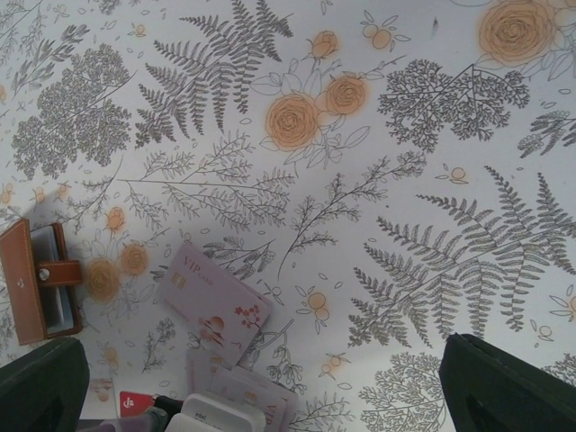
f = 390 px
[request] Is the card holder located at (40, 280) in excess of 10 cm from the lens?
[reply] Yes.
[request] Now find how far the spot at (33, 59) is from the card holder located at (40, 280). (Unit: centimetres) Round it.
[reply] About 21 cm.
[request] Find out if the spot at (21, 91) is farther than 81 cm from the camera
[reply] No.
[request] Between the spot at (113, 312) and the spot at (573, 237), what's closest to the camera?
[reply] The spot at (573, 237).
[request] Camera-to-spot at (535, 186) range (centimetres)? Round it.
[reply] About 24 cm.
[request] Range to the spot at (33, 59) (centimetres)? Round it.
[reply] About 35 cm.
[request] Judge whether the spot at (427, 121) lies more than 20 cm away from the camera.
[reply] Yes.
